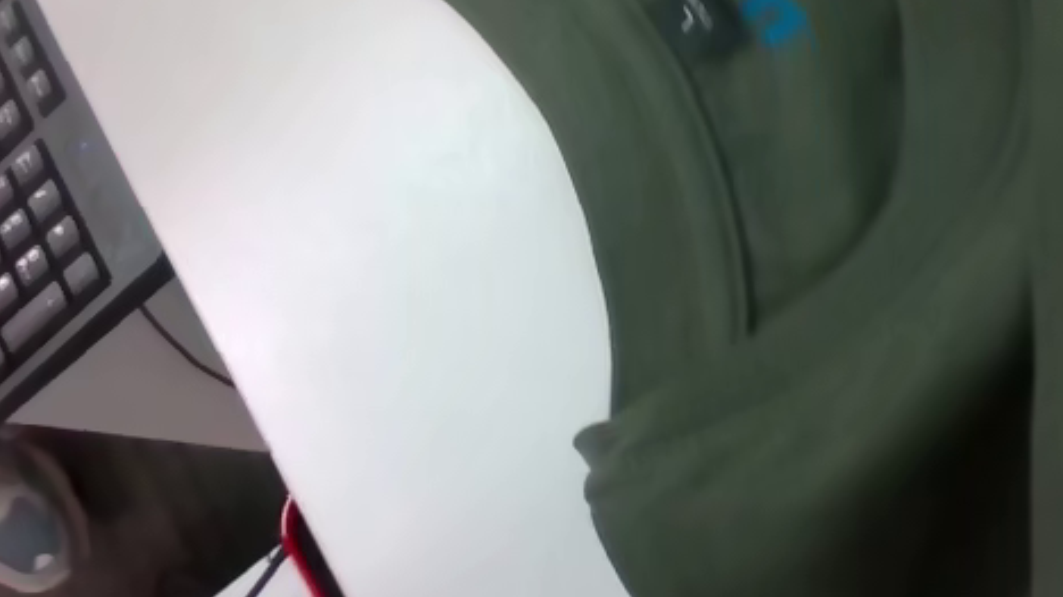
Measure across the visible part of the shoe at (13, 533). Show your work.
True size: about 11.4 cm
Edges: (13, 443), (13, 589)
Size in pixels = 589 - 443 = 146 px
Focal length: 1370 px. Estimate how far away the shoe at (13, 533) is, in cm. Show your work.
Distance = focal length * true size / size in pixels = 1370 * 11.4 / 146 = 107.0 cm
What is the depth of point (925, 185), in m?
0.240
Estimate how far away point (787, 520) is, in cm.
22.2
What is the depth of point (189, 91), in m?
0.312
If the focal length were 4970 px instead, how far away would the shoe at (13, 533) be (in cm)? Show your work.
Distance = focal length * true size / size in pixels = 4970 * 11.4 / 146 = 388.1 cm
